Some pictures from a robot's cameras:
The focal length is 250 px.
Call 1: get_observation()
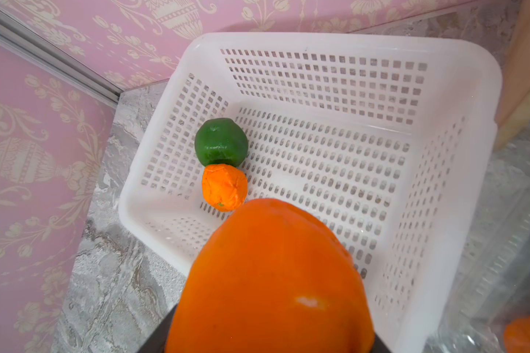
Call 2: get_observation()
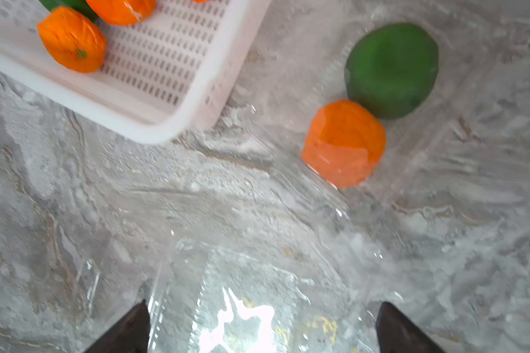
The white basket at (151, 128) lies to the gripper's left.
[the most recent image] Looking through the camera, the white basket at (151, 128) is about 17.6 cm away.
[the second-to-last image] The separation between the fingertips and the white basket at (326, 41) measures 25.0 cm.
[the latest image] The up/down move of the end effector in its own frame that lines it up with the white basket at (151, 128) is 3.8 cm up.
